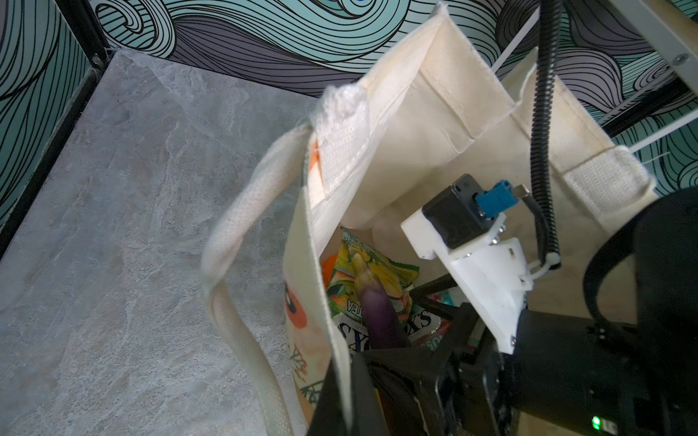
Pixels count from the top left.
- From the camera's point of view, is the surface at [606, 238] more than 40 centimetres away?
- Nope.
